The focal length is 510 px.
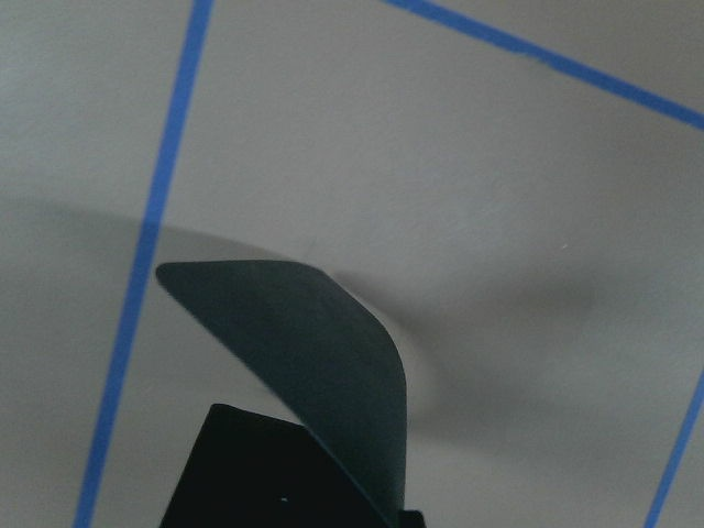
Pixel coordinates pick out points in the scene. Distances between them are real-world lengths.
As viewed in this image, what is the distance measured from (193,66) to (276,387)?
0.204 meters

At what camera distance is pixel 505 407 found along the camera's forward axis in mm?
350

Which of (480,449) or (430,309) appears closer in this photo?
(430,309)

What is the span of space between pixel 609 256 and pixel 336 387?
25.1cm

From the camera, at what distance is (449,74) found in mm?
308

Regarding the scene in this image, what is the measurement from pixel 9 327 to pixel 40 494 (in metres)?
0.107

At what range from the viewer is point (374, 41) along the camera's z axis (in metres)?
0.297

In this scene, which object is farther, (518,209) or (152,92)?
(518,209)

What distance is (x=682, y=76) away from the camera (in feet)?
1.095

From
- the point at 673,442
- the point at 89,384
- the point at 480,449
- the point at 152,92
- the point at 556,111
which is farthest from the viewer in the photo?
the point at 673,442

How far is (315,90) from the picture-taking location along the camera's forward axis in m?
0.296

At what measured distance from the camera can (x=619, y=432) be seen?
0.367 metres

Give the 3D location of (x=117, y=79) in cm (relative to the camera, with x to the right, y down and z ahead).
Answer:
(-12.9, -10.0, 27.8)

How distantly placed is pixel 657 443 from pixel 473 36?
0.318 m

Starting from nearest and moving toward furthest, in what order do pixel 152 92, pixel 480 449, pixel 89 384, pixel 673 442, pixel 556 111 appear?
pixel 152 92 → pixel 89 384 → pixel 556 111 → pixel 480 449 → pixel 673 442

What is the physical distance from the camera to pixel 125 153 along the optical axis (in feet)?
0.932

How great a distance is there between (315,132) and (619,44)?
0.669ft

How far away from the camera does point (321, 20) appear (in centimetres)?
29.0

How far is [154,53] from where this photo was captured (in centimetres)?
27.8

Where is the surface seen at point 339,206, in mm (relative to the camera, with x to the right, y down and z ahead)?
(-8, -34, 310)

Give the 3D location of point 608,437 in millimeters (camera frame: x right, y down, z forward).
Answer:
(185, 127, 366)

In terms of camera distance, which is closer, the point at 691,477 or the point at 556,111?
the point at 556,111

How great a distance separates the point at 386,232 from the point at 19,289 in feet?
0.706
